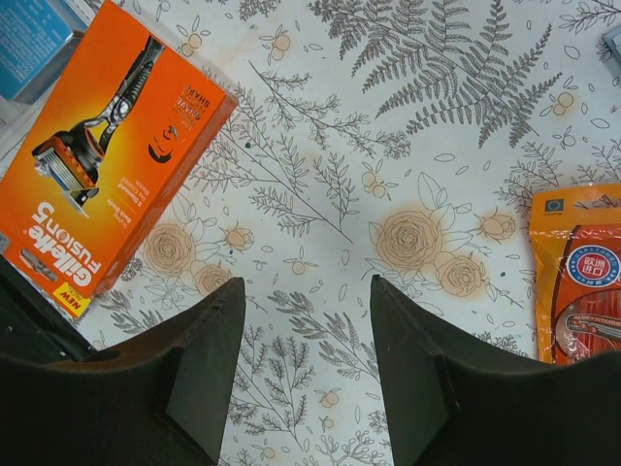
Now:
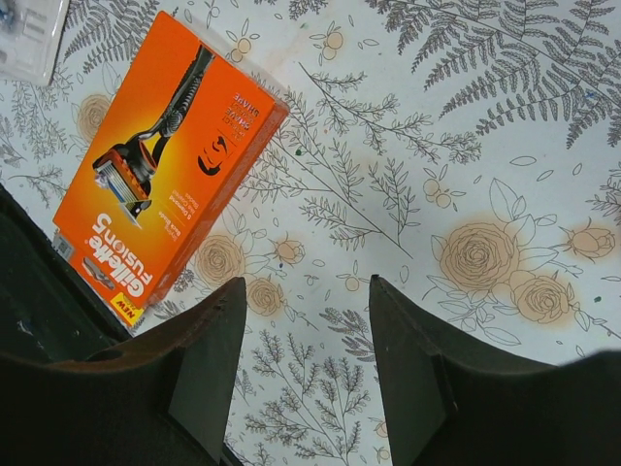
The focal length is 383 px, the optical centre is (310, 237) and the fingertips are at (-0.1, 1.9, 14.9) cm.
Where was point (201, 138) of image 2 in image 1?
[151, 126]
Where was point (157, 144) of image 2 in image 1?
[104, 132]
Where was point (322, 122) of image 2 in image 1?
[270, 118]
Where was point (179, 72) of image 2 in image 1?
[127, 61]
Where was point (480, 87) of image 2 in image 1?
[410, 93]
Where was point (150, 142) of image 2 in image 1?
[97, 129]
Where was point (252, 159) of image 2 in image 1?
[202, 148]
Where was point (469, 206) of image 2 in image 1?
[400, 196]
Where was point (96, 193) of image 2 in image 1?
[36, 182]
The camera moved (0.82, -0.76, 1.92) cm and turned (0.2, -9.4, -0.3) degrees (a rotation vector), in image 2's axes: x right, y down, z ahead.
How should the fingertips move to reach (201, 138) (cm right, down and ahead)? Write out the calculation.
Match in image 1: (151, 126)
Lens distortion: small
With the camera's turn undone = (151, 126) rotated by (-0.2, 9.4, 0.3) degrees = (221, 132)
Parallax in x = 221 - 201 = 20 px
Pixels from centre = 221 - 310 = -89 px
Depth = (focal length * move right - pixels from centre * move ahead) / parallax = (383 * 0.82 - (-89) * 1.92) / 20 = (314.06 - (-170.88)) / 20 = 484.94 / 20 = 24.2 cm
Right of the camera = (x - centre x) * depth / focal length = (201 - 310) * 24.2 / 383 = -6.9 cm
Down from the camera = (y - centre y) * depth / focal length = (138 - 237) * 24.2 / 383 = -6.3 cm
From the fingertips = (right, down, depth) - fingertips = (-6.9, -6.3, 24.2) - (-0.1, 1.9, 14.9) = (-6.8, -8.2, 9.3) cm
Would the fingertips close on that exact spot? no
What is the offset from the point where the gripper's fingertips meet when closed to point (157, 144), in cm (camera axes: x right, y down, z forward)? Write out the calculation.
Match in image 1: (104, 132)
Lens distortion: small
With the camera's turn undone = (104, 132) rotated by (-0.2, 9.4, 0.3) degrees = (180, 140)
Parallax in x = 180 - 157 = 23 px
Pixels from centre = 180 - 310 = -130 px
Depth = (focal length * move right - pixels from centre * move ahead) / parallax = (383 * 0.82 - (-130) * 1.92) / 23 = (314.06 - (-249.6)) / 23 = 563.66 / 23 = 24.5 cm
Right of the camera = (x - centre x) * depth / focal length = (157 - 310) * 24.5 / 383 = -9.8 cm
Down from the camera = (y - centre y) * depth / focal length = (144 - 237) * 24.5 / 383 = -5.9 cm
From the fingertips = (right, down, depth) - fingertips = (-9.8, -5.9, 24.5) - (-0.1, 1.9, 14.9) = (-9.7, -7.8, 9.6) cm
Would the fingertips close on that exact spot? no
